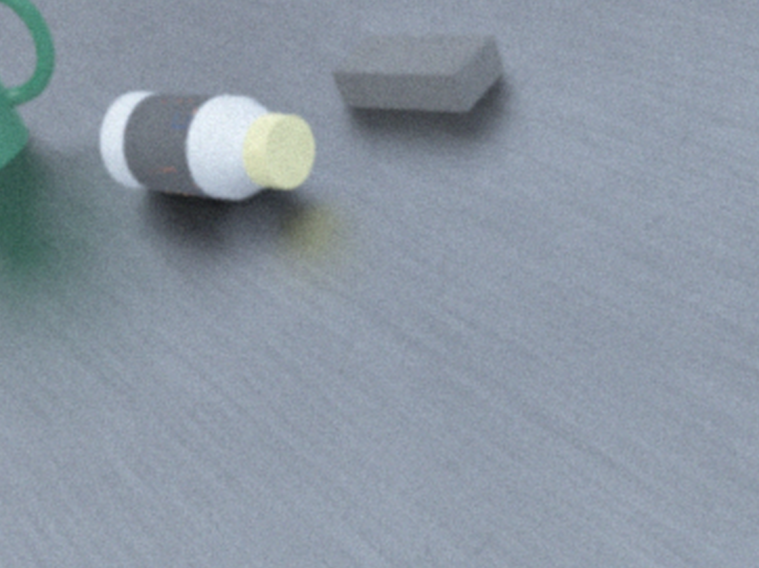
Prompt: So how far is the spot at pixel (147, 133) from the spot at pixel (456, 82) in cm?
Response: 13.3

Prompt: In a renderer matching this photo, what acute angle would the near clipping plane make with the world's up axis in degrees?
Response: 33

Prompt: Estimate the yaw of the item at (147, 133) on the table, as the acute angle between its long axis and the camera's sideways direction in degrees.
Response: 35

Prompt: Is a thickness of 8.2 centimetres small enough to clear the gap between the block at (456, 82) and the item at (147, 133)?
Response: No.

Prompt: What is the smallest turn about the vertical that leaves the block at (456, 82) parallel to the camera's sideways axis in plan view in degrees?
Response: 35

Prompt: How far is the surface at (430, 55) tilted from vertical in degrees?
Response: 90

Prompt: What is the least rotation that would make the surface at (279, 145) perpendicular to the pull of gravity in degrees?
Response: 90

